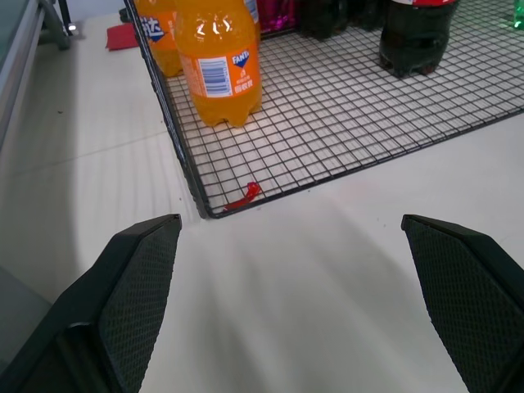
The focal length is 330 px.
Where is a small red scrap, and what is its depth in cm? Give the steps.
Position in the image: (253, 190)
Opposite edges: (231, 210), (258, 184)
Size in pixels = √((258 - 231)² + (210 - 184)²) = 37 px
True size ≈ 2.8 cm
Distance = focal length × true size / size in pixels = 330 × 2.8 / 37 = 25.0 cm
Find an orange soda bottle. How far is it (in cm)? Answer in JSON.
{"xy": [219, 61], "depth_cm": 24.3}
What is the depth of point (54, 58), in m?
0.427
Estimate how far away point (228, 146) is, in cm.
27.4
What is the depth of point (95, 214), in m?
0.232
